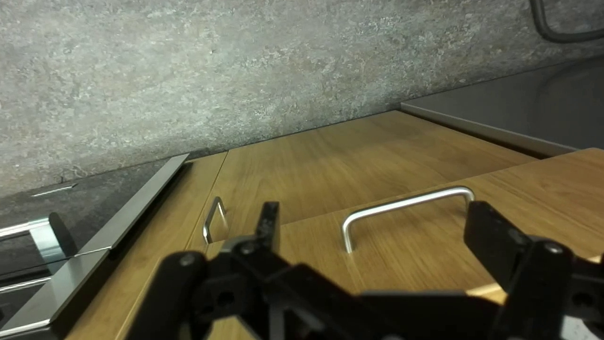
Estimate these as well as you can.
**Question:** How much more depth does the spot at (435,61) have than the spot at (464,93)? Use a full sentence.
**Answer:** The front-to-back separation from the spot at (464,93) back to the spot at (435,61) is 0.172 m.

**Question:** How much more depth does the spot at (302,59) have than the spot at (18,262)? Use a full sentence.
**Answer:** The front-to-back separation from the spot at (18,262) back to the spot at (302,59) is 0.561 m.

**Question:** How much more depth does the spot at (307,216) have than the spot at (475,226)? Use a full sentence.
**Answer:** The front-to-back separation from the spot at (475,226) back to the spot at (307,216) is 0.278 m.

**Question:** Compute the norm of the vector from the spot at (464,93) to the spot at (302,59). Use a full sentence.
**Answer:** The distance from the spot at (464,93) to the spot at (302,59) is 0.440 m.

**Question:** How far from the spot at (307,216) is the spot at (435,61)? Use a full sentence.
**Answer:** The 3D distance between the spot at (435,61) and the spot at (307,216) comes to 0.811 m.

